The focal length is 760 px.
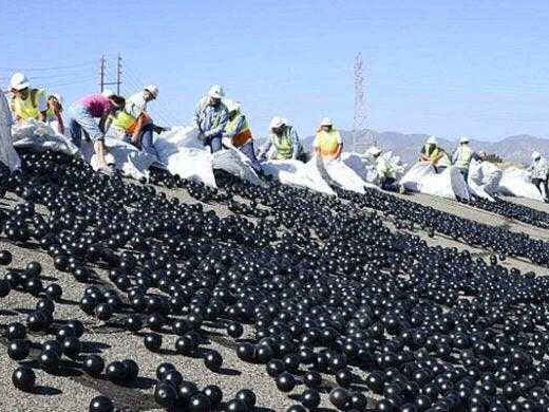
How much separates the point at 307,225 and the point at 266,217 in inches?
23.8

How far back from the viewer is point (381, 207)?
1369 centimetres

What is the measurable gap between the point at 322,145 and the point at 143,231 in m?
10.0

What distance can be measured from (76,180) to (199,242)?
267cm

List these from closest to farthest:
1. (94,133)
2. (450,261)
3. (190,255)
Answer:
(190,255), (450,261), (94,133)

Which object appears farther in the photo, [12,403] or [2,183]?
[2,183]

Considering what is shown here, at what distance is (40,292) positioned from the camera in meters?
4.98

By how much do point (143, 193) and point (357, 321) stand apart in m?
4.69

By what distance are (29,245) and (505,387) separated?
380cm

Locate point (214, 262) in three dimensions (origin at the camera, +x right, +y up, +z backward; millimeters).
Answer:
(-517, -490, -6547)

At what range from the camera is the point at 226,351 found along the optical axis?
15.4 feet

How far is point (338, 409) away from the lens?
4.01 meters

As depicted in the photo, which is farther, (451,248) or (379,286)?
(451,248)

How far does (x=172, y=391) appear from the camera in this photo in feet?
11.6

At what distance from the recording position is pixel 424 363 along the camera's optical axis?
4.82 metres

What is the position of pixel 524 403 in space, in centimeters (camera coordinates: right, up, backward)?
(145, -114, -438)

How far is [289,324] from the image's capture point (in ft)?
16.5

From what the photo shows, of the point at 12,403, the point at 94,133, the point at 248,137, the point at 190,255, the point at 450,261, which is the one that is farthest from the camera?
the point at 248,137

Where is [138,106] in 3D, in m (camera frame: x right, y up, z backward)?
(-2.35, 1.73, -13.08)

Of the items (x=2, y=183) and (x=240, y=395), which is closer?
(x=240, y=395)

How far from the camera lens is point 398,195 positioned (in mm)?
17531

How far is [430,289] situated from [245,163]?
21.9ft

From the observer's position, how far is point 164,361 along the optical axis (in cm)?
428
